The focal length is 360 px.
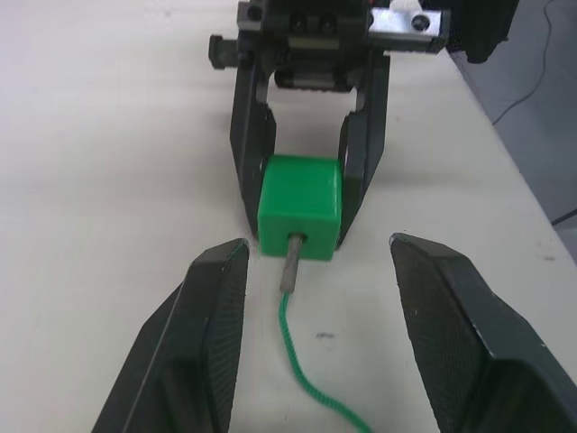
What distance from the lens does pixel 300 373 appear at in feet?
0.362

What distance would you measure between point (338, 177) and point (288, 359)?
0.066 metres

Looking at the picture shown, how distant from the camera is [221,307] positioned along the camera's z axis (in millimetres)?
67

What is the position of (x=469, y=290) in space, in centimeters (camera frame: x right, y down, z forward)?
(3.4, 1.4, 6.6)

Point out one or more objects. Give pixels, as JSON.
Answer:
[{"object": "lace", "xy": [294, 262]}]

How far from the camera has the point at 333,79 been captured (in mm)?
153

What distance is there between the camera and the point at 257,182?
13.6 centimetres

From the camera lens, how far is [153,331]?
0.212 feet

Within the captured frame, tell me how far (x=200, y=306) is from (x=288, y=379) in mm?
59

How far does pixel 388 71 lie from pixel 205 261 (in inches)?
4.19

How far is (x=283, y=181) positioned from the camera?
0.132 meters

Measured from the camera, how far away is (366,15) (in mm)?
123

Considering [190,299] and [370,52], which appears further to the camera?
[370,52]

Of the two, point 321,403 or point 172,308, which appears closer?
point 172,308

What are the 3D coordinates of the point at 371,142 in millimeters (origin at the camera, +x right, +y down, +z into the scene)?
(31, -27, 133)

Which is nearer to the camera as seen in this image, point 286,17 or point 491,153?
point 286,17

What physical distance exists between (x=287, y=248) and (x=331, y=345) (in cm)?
3.9

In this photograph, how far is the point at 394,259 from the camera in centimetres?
9.8
